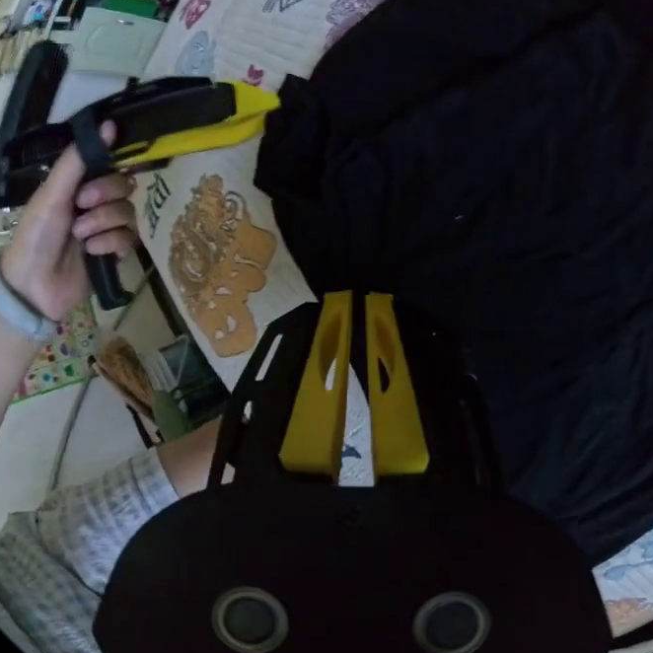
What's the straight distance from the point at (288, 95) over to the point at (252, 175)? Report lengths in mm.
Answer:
~91 millimeters
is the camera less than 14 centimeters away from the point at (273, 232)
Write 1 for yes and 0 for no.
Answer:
0
